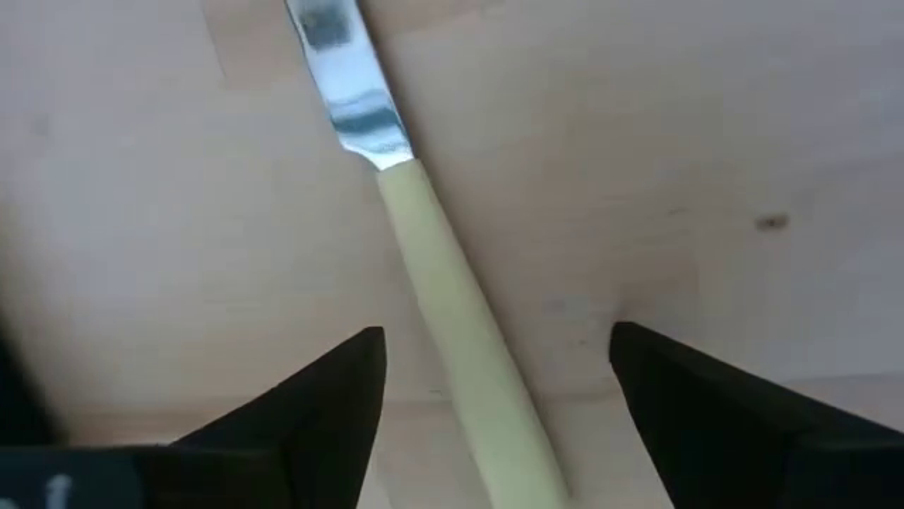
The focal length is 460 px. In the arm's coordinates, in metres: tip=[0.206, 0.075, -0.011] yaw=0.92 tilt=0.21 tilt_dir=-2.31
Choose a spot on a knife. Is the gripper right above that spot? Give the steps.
Knife: pixel (438, 283)
Spot straight below the gripper: (497, 338)
Error right in the image ≈ -0.013 m
Error up in the image ≈ 0.014 m
Image right, in the arm's axes = (cos(yaw), sin(yaw)) = (cos(0.92), sin(0.92)) = (0.606, 0.796)
Image up, in the arm's axes = (-sin(yaw), cos(yaw)) = (-0.796, 0.606)
Move = error right × image right + error up × image up = -0.013 × (0.606, 0.796) + 0.014 × (-0.796, 0.606) = (-0.019, -0.002) m
New position = tip + move = (0.206, 0.075) + (-0.019, -0.002) = (0.187, 0.073) m
Distance to move = √((-0.019)² + (-0.002)²) = 0.019 m
Lined up (within 0.02 m)? 0.019 < 0.02, so yes
